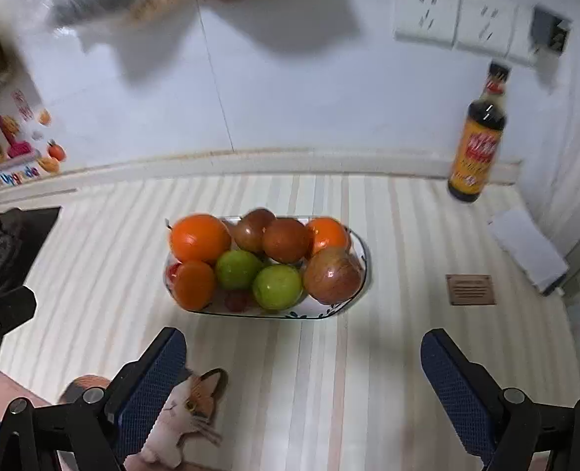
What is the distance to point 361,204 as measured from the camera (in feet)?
1.582

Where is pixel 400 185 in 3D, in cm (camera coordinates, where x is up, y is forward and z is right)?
(8.6, 50.0, 18.9)

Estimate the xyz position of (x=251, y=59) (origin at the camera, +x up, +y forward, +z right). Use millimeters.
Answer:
(255, 390, -57)

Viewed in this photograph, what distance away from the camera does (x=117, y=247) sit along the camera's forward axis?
1.578ft

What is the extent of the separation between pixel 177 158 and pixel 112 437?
0.553 metres

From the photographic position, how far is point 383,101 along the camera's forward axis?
16.64 inches

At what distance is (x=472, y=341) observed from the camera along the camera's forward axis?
321 mm

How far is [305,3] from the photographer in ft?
1.032

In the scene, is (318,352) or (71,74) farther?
(71,74)

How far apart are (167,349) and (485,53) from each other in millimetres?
493

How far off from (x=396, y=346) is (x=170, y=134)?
1.643 feet

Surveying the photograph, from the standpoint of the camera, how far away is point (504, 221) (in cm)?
41.3

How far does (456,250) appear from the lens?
1.340ft

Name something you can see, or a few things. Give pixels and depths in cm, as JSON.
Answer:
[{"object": "pale striped cloth", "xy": [344, 380], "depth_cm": 31.7}, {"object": "large round orange", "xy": [201, 237], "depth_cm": 37.7}, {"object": "smaller orange", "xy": [194, 285], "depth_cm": 34.2}, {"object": "big reddish apple", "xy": [333, 275], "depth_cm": 32.4}]

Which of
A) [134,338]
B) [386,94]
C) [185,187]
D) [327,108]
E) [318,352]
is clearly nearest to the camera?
[318,352]

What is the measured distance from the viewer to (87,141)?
52.2cm

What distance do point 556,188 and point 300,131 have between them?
18.28 inches

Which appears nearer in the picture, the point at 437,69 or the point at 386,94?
the point at 437,69
